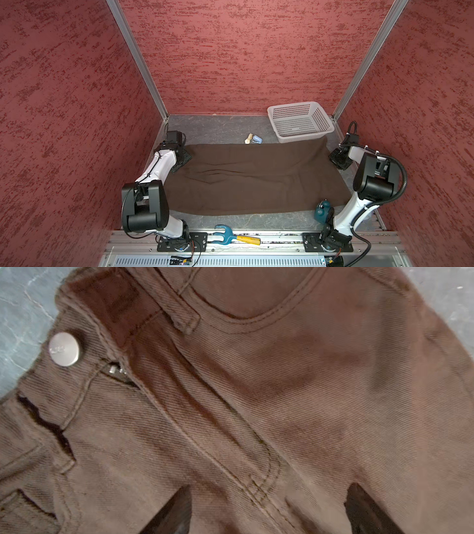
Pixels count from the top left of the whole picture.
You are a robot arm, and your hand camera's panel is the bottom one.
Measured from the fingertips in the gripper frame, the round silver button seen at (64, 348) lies 4.2 in left, 1.8 in up and 1.9 in forward.
